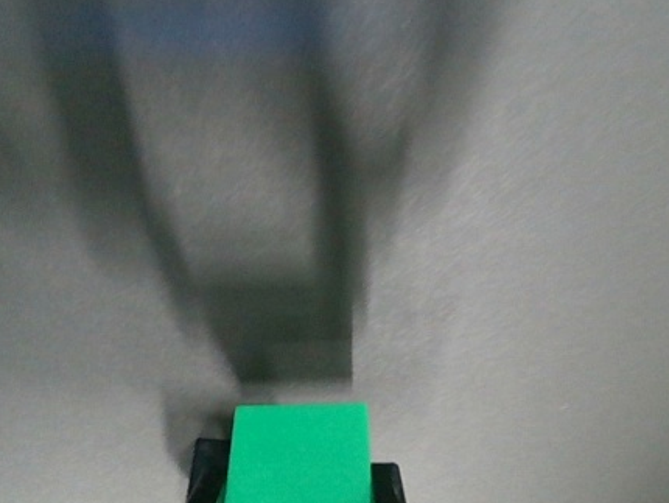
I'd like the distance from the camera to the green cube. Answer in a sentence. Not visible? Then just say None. The green cube has a depth from the camera of 137 mm.
